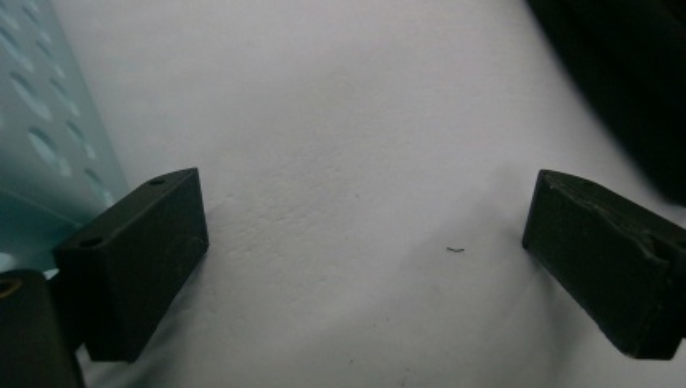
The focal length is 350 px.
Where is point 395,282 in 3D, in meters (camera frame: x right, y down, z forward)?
(0.014, 0.023, 0.094)

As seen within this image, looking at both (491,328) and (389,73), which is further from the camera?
(389,73)

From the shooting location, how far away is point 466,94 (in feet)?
0.394

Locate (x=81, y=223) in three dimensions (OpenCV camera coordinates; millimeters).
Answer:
(-50, 6, 67)

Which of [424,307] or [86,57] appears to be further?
[86,57]

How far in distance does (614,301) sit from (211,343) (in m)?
0.088

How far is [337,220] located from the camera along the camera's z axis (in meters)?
0.101

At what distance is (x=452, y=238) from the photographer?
9.9 cm

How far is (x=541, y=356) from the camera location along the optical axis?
0.086 meters

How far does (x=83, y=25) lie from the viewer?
0.432ft

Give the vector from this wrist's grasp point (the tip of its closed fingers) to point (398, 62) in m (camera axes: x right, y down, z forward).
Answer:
(0.010, -0.049, 0.014)

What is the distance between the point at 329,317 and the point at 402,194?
1.59 inches

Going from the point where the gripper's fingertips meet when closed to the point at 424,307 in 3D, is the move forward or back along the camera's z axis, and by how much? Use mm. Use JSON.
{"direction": "back", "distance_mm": 21}

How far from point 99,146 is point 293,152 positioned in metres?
0.054

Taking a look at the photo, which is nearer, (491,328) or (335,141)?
(491,328)

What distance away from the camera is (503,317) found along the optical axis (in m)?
0.090

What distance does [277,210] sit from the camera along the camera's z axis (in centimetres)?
10.2

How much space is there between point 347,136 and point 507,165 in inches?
2.00

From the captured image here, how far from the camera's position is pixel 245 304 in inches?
3.61

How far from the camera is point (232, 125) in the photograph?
114 millimetres

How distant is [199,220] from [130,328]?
0.032 m

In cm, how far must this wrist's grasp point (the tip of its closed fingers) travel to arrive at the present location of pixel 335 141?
2.2

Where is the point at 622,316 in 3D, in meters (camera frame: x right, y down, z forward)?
(0.049, 0.021, 0.061)

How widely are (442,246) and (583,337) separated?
41 millimetres

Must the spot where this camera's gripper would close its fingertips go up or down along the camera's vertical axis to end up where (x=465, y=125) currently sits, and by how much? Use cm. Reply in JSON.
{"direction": "up", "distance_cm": 2.5}
